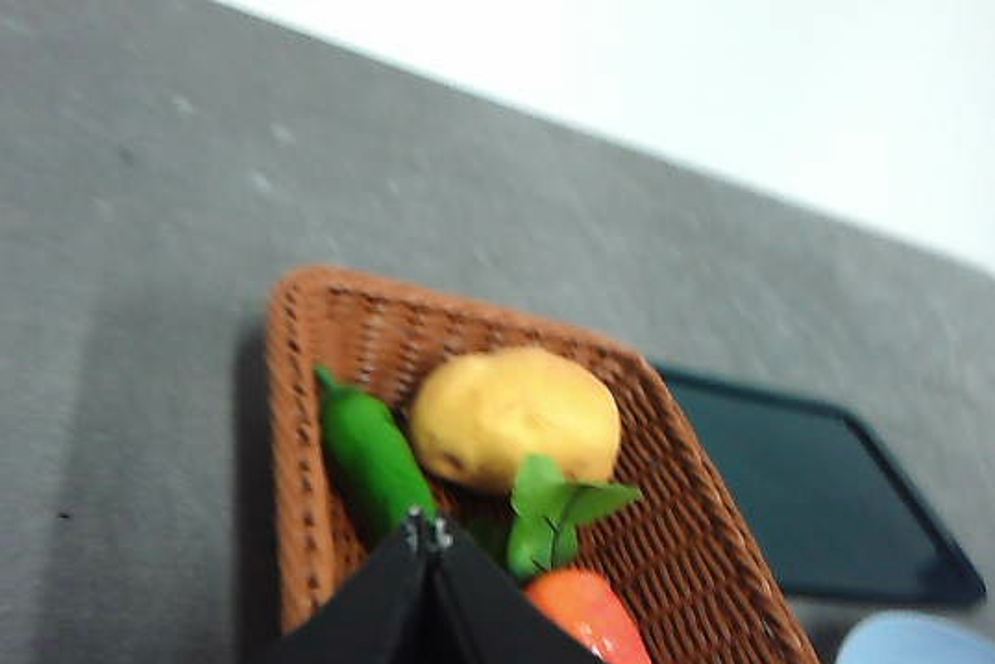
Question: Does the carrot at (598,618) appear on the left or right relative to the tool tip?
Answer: right

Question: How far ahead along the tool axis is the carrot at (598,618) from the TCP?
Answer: 12.7 centimetres

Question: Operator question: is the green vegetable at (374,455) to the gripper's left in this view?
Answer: yes

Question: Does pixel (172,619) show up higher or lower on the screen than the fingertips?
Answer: lower

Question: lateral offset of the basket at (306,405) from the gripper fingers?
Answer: left by 4.2 centimetres

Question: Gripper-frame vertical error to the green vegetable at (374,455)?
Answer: down by 6.8 centimetres

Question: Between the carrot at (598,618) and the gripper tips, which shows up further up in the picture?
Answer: the gripper tips

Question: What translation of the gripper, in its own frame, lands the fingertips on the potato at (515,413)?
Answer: right by 3.4 centimetres; down by 5.8 centimetres; forward by 18.6 centimetres

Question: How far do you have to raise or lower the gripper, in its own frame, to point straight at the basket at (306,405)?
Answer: down by 4.2 centimetres

